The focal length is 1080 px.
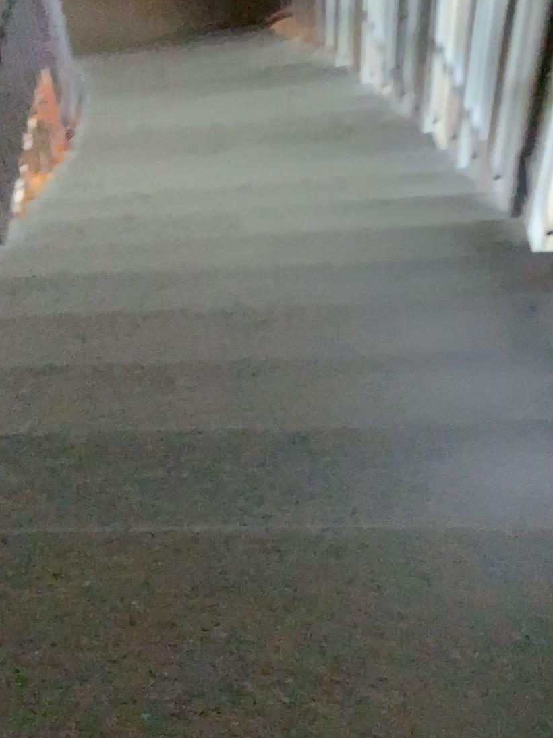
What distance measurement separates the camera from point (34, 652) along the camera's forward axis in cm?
151

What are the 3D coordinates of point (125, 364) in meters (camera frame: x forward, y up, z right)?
(2.34, 0.01, -0.32)

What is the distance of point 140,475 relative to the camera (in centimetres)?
187

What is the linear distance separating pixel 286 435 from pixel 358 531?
1.28 feet

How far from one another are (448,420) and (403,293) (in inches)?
29.6

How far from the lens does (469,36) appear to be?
4031 mm

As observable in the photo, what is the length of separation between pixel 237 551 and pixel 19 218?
2320 millimetres

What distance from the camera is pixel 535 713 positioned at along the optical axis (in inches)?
56.8

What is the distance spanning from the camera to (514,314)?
2.55m

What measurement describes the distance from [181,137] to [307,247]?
1797 millimetres

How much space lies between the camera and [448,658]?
1494mm

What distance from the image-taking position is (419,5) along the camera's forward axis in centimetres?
442

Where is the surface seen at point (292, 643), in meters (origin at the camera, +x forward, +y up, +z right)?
(1.51, -0.37, 0.02)

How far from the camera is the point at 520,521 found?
5.64 ft

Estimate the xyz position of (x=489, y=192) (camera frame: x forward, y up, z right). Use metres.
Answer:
(3.60, 0.59, 0.72)

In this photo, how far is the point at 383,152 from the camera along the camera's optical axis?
4.35m
